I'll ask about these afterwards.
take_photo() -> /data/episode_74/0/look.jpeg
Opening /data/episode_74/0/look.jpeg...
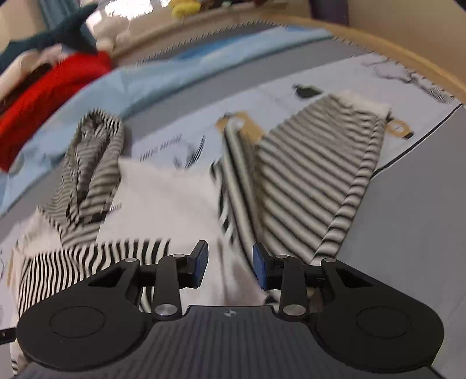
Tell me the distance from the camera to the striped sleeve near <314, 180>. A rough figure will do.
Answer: 25 cm.
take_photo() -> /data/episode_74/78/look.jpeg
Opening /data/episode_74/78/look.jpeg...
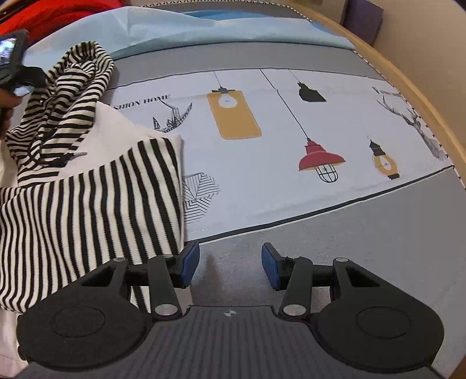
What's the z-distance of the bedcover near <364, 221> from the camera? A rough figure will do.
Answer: 24 cm.
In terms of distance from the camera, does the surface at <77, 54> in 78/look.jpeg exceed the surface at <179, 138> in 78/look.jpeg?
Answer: Yes.
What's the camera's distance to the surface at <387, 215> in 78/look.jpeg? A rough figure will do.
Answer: 25 cm.
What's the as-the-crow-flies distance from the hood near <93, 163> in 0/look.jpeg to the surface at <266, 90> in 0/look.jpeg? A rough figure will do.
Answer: 39 cm.
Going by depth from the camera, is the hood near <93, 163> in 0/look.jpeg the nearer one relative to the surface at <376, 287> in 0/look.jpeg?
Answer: No.
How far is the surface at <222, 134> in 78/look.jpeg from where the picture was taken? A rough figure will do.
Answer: 29 cm.
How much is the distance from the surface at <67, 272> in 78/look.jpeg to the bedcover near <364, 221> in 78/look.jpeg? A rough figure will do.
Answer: 36 cm.
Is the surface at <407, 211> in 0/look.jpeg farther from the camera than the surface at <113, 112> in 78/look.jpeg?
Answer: No.
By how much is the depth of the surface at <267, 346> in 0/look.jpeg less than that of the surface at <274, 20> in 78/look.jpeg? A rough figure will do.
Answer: 53 cm.
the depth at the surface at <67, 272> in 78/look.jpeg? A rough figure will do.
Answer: 18 cm.
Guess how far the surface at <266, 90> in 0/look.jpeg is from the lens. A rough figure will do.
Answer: 41 cm.
